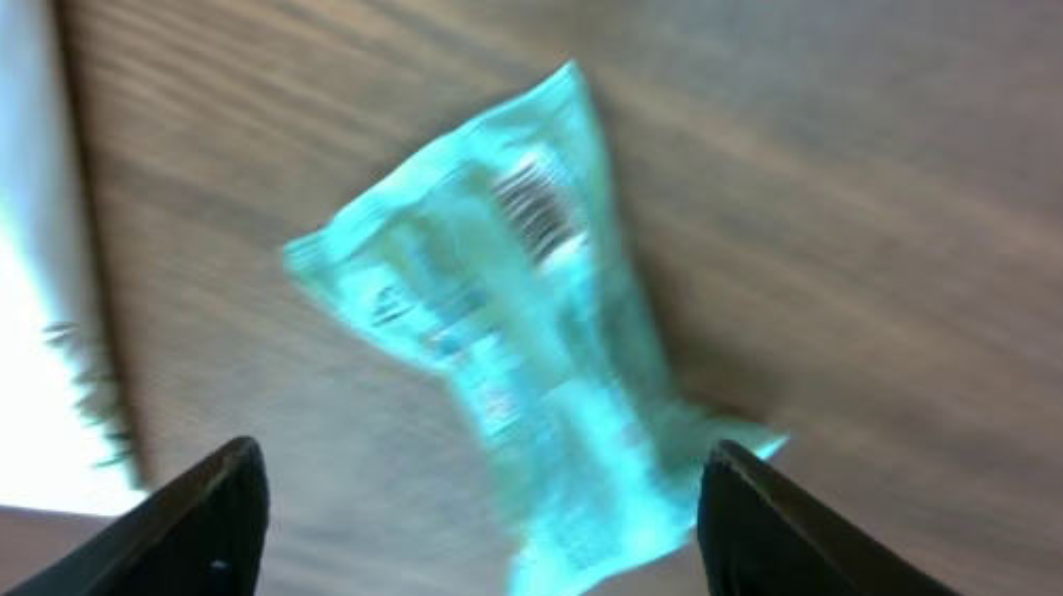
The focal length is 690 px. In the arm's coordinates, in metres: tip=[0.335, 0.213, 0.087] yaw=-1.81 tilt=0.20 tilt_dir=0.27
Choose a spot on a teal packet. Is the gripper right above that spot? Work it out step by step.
Teal packet: pixel (470, 267)
Spot straight below the gripper: (513, 285)
Error right in the image ~ -0.010 m
Error up in the image ~ 0.005 m
Image right, in the arm's axes = (cos(yaw), sin(yaw)) = (cos(-1.81), sin(-1.81)) = (-0.237, -0.972)
Image up, in the arm's axes = (-sin(yaw), cos(yaw)) = (0.972, -0.237)
Move = error right * image right + error up * image up = -0.010 * (-0.237, -0.972) + 0.005 * (0.972, -0.237) = (0.007, 0.009) m
Goal = tip + move = (0.335, 0.213) + (0.007, 0.009) = (0.342, 0.222) m
Distance to move = sqrt(0.007**2 + 0.009**2) = 0.011 m
Lined up (within 0.02 m)? 0.011 < 0.02, so yes
